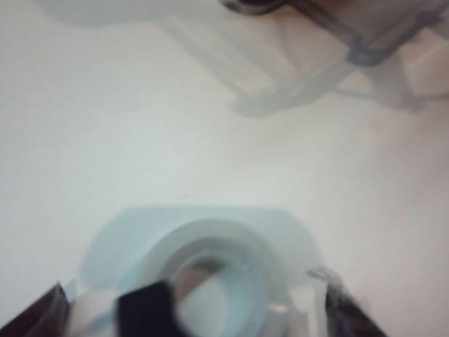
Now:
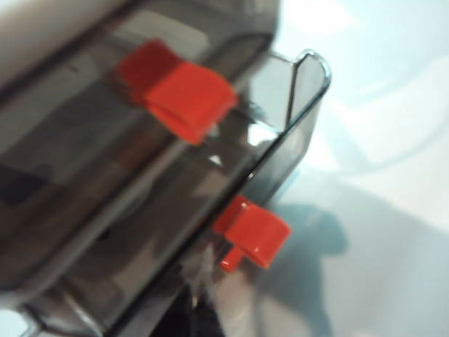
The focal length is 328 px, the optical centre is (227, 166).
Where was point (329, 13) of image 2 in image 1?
out of view
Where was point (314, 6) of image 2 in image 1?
out of view
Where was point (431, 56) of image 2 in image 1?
out of view
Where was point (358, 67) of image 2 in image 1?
out of view
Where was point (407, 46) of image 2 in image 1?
out of view
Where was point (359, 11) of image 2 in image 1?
out of view
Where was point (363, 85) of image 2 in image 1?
out of view
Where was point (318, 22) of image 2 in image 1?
out of view
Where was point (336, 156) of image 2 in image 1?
out of view
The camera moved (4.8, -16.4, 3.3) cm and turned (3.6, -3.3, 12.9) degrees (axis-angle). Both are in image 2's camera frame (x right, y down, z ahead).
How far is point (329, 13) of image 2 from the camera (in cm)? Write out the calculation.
Match in image 1: out of view, so can't triangulate
Depth ~ 30.5 cm
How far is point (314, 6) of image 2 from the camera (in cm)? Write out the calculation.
Match in image 1: out of view, so can't triangulate
Depth ~ 31.2 cm
